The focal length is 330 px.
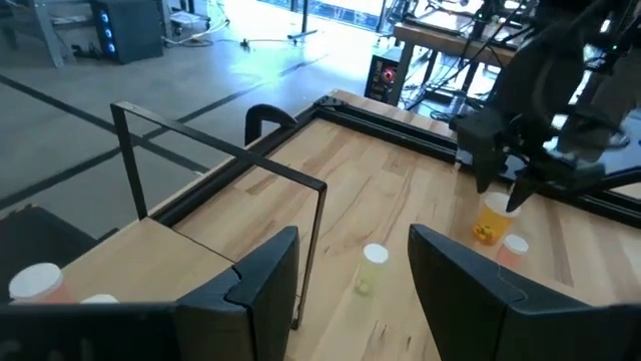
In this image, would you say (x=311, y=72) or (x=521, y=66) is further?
(x=311, y=72)

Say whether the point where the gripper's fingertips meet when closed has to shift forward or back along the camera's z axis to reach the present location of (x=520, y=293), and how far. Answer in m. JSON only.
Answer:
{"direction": "back", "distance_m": 0.048}

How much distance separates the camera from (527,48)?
0.925 ft

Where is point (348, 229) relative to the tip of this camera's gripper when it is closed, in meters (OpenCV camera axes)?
(0.024, 0.044, 0.343)

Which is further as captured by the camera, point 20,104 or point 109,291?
point 20,104

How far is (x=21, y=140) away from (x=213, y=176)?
2.091m

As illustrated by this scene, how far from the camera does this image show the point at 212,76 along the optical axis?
2.951 metres

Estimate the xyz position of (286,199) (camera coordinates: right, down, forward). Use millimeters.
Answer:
(-55, 23, 483)

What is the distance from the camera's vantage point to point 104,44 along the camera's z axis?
112.64 inches

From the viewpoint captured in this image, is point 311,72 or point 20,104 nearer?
point 20,104

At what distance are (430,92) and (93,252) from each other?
109.91 inches

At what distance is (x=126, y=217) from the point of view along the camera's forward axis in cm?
150.0

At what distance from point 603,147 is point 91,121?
100.10 inches

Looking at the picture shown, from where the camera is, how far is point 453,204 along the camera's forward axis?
1.751ft

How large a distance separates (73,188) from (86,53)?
1963 mm

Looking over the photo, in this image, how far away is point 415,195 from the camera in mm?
539

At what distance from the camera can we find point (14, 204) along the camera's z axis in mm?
1468

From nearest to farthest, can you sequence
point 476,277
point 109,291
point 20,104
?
point 476,277
point 109,291
point 20,104

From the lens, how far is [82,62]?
2.804 meters

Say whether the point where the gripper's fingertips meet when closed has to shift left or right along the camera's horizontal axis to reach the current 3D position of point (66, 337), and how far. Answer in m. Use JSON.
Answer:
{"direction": "left", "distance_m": 0.040}

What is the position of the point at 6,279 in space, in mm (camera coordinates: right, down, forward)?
(-1168, 351, 1184)

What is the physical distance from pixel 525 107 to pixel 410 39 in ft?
5.252

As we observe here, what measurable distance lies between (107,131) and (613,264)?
240.8 centimetres

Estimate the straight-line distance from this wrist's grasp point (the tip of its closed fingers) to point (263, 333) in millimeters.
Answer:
49

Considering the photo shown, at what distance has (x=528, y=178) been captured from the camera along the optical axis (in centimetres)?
36.3

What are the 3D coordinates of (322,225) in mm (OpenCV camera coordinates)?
(-3, 57, 451)

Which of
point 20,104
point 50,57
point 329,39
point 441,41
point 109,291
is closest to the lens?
point 109,291
